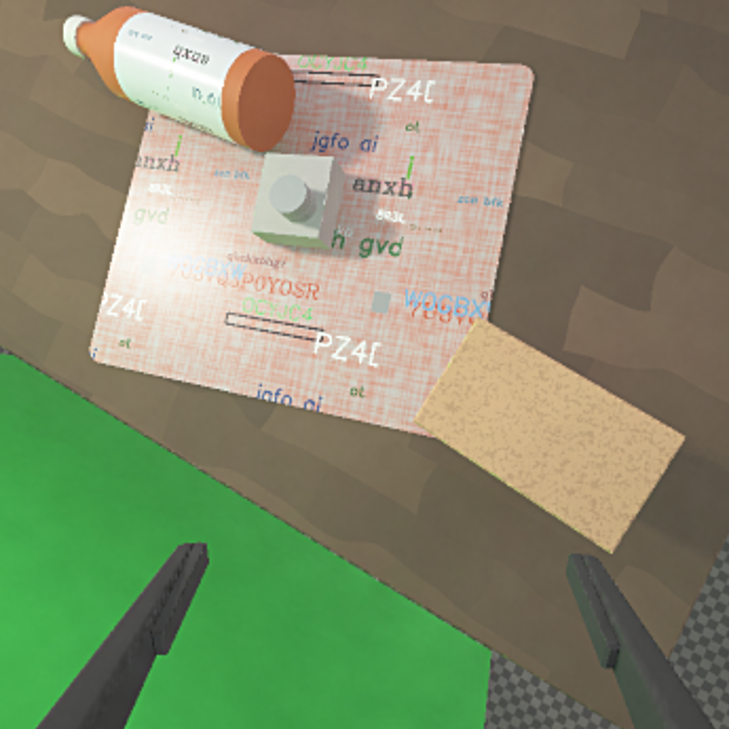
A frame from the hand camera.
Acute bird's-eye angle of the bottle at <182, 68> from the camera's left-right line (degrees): 27
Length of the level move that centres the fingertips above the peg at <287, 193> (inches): 8.6
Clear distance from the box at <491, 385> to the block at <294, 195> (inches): 6.0
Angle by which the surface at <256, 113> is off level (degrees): 90
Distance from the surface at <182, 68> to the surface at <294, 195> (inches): 4.9
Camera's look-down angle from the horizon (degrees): 73
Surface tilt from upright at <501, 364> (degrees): 90
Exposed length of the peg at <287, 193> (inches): 0.8
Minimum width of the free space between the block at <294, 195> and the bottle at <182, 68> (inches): 0.4
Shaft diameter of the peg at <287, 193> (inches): 1.1
